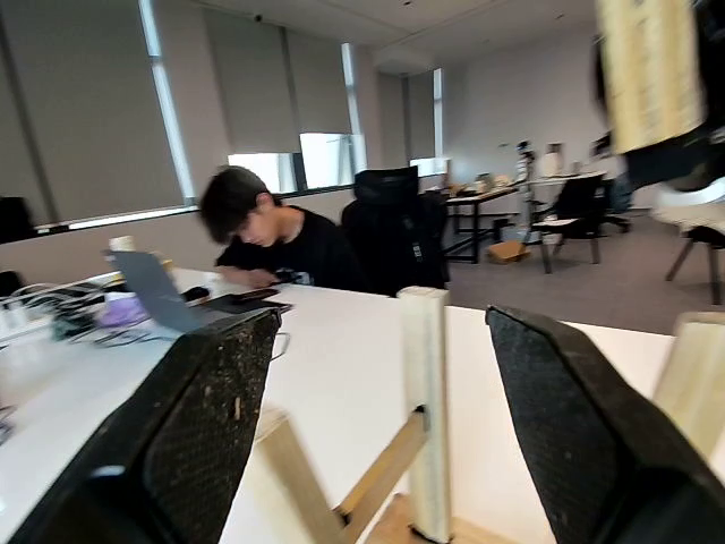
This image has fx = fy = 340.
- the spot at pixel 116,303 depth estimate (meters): 0.837
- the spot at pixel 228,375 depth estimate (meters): 0.071
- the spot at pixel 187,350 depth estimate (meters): 0.066
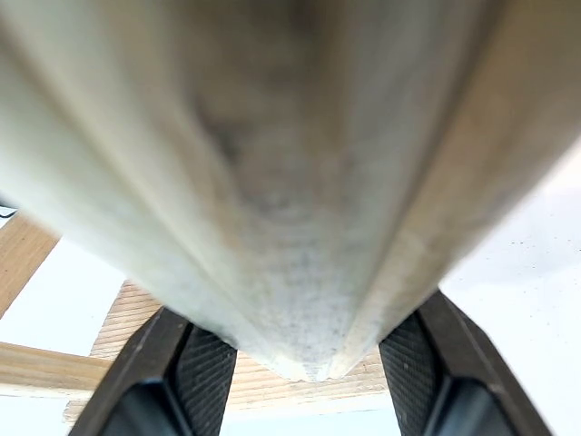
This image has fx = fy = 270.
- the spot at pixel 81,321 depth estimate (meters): 0.243
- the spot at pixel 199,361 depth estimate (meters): 0.065
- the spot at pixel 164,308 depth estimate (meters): 0.068
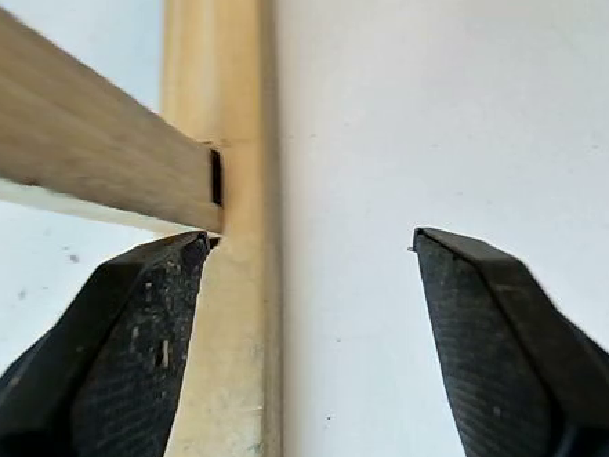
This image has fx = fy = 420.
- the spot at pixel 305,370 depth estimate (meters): 0.139
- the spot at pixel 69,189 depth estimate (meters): 0.080
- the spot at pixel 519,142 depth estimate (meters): 0.147
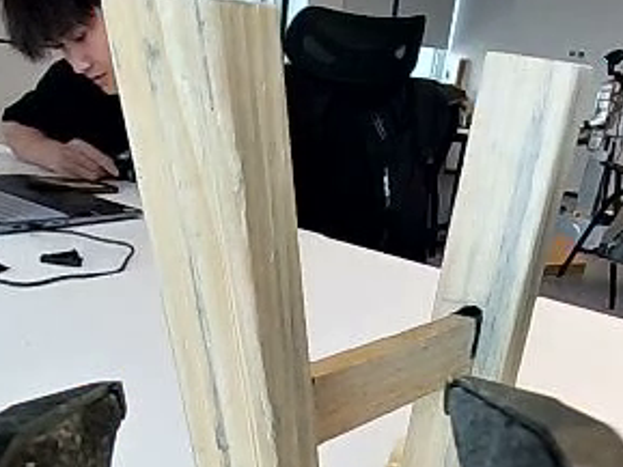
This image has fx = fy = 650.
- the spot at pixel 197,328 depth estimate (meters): 0.166
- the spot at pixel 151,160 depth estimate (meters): 0.154
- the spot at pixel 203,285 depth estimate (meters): 0.158
